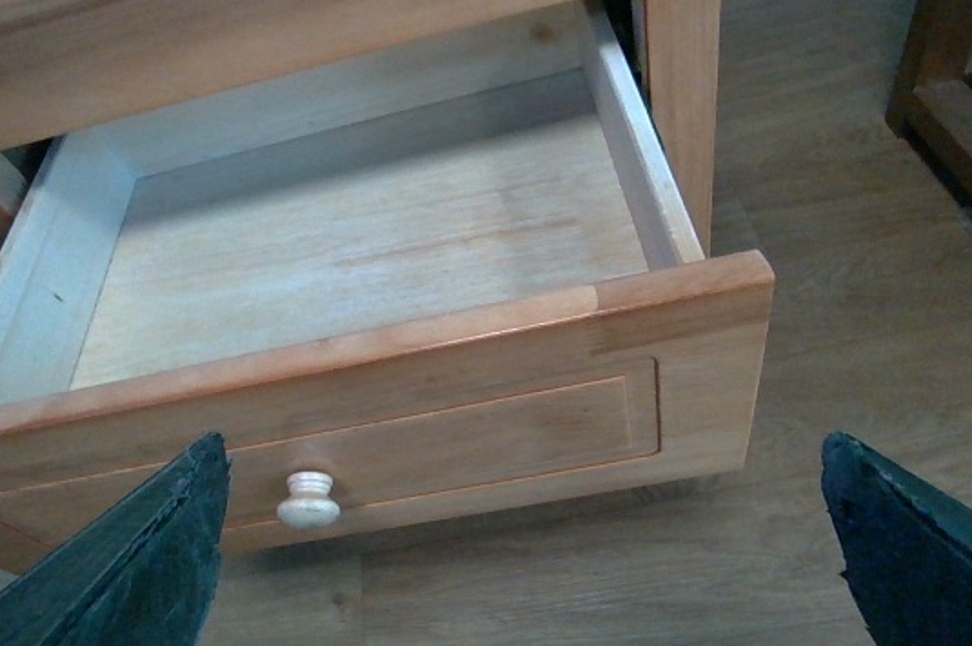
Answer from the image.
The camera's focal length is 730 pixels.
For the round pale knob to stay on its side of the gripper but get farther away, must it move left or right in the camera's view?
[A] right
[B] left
B
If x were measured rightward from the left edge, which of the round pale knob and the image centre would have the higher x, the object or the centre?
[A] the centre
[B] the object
A
